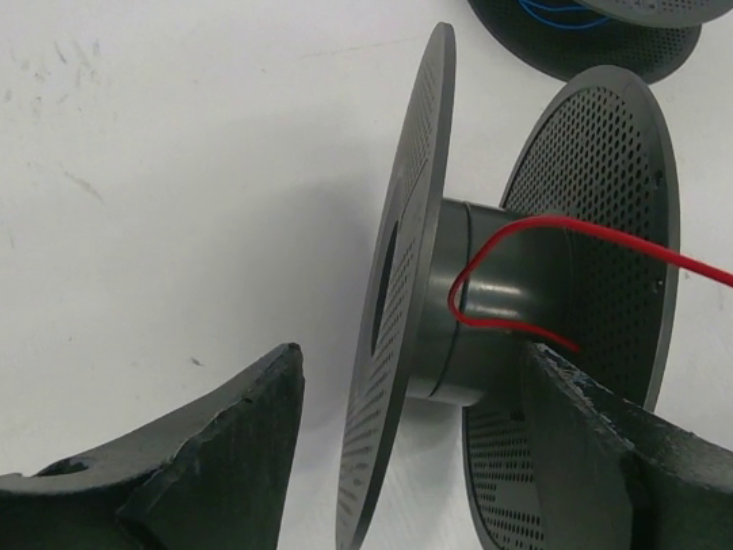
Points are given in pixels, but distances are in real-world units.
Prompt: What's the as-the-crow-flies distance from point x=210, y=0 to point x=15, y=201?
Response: approximately 17.3 cm

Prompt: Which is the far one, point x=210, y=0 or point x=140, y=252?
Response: point x=210, y=0

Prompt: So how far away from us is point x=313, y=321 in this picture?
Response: approximately 33.0 cm

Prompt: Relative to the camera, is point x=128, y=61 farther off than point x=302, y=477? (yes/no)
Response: yes

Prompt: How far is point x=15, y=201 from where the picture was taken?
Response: approximately 33.6 cm

